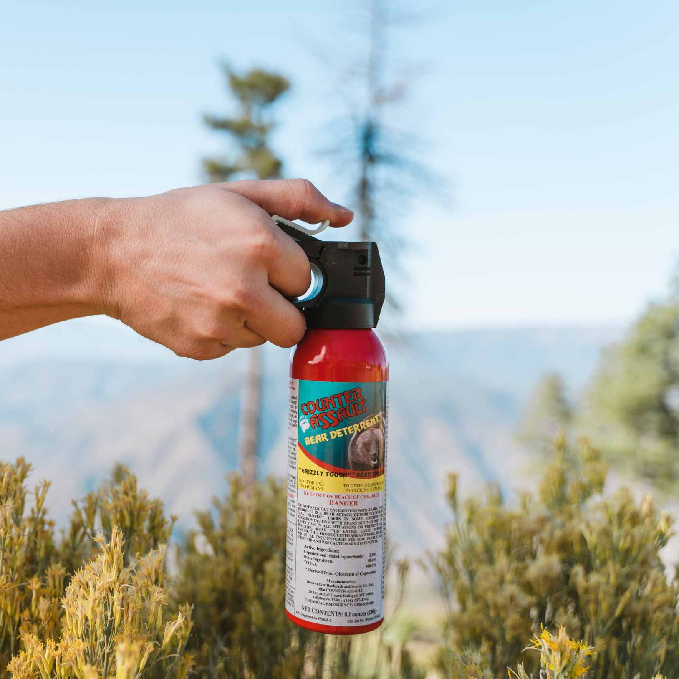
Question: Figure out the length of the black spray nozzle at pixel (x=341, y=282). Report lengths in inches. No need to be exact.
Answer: 3 inches

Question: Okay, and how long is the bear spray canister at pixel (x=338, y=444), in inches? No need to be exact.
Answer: 8 inches

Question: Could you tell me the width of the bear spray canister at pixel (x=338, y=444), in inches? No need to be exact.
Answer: 2 inches

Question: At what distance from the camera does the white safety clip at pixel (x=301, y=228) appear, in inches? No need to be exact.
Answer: 17 inches

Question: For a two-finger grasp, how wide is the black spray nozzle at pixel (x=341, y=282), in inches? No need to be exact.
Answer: 2 inches

